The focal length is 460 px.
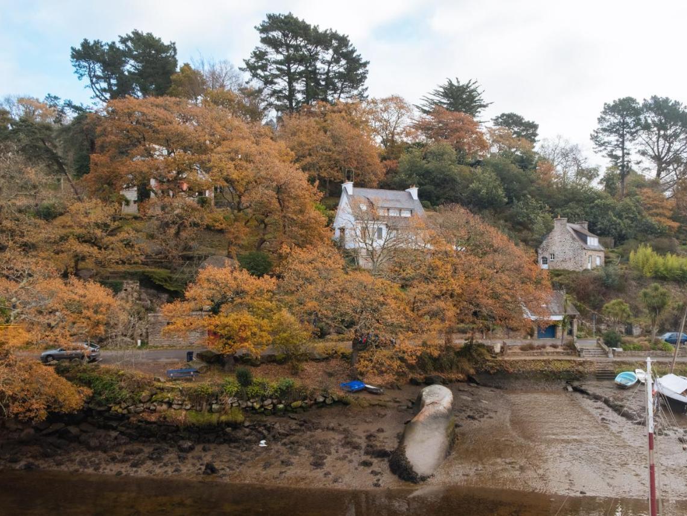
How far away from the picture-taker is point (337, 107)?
1969 inches

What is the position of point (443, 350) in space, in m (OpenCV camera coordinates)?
(6.53, 6.05, 30.16)

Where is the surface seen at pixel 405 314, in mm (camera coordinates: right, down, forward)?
(3574, 3249, 26718)

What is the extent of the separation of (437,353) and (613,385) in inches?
525

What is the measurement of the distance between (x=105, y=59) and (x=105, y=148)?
44.5ft

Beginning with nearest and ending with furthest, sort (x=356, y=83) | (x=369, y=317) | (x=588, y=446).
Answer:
(x=588, y=446) < (x=369, y=317) < (x=356, y=83)

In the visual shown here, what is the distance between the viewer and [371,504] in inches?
644

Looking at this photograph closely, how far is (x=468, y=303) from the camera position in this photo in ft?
99.3

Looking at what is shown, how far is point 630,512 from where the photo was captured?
15.6 metres

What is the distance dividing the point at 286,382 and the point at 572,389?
1859 centimetres

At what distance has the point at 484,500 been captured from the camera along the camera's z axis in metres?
16.5

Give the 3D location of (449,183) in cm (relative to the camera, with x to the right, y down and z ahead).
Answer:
(1211, -845, 5241)

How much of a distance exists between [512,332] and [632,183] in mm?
39162

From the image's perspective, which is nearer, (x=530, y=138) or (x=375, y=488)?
(x=375, y=488)

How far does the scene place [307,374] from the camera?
26118 mm

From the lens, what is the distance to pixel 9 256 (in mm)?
26426

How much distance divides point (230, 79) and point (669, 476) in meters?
60.0

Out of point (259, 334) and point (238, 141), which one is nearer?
point (259, 334)

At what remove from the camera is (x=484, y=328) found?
1407 inches

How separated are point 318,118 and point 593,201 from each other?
3441 centimetres

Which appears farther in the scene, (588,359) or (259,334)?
(588,359)

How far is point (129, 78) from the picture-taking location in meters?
46.7

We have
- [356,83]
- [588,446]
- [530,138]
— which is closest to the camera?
[588,446]
